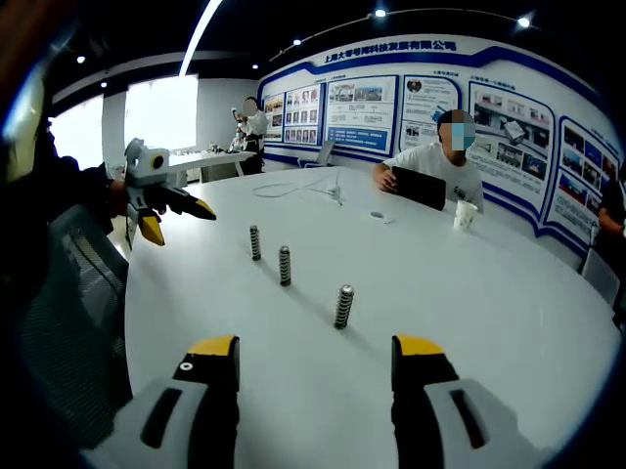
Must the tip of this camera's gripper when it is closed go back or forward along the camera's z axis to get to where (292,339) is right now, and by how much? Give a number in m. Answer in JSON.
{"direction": "forward", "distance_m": 0.080}

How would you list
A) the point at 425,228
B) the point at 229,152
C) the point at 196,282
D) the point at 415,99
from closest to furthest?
the point at 196,282
the point at 425,228
the point at 415,99
the point at 229,152

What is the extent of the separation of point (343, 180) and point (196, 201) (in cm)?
75.6

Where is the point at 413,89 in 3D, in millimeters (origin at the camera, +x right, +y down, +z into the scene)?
(1050, -1652, 1601)

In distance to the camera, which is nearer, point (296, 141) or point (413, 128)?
point (413, 128)

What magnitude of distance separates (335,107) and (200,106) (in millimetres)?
3039

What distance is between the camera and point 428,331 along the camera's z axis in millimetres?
214

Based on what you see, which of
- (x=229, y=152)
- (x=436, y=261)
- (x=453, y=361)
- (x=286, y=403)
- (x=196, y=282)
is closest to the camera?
(x=286, y=403)

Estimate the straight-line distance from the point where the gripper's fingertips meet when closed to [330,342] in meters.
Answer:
0.09

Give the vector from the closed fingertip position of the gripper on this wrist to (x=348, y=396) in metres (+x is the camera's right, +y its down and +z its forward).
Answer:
(0.025, 0.081, 0.023)

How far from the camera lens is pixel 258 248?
326 millimetres

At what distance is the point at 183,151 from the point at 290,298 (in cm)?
398.4

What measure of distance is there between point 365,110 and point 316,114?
975 millimetres

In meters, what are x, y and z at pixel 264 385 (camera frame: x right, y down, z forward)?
(-0.048, 0.135, 0.153)

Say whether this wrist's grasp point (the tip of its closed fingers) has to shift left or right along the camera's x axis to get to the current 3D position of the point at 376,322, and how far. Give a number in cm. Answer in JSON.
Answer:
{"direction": "right", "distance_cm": 6.9}

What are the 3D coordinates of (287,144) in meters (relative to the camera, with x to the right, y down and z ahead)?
(-0.569, -1.875, 3.636)

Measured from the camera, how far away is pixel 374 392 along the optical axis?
0.495ft

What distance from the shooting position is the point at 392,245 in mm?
406

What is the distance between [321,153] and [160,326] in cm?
299.5

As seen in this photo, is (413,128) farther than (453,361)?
Yes

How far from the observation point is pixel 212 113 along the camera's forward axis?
11.490 ft

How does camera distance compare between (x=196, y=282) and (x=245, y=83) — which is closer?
(x=196, y=282)

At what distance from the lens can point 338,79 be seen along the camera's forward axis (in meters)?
2.27

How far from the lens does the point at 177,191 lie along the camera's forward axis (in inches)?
11.31

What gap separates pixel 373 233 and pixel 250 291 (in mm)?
299

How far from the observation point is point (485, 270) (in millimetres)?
336

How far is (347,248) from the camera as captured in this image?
38.5 centimetres
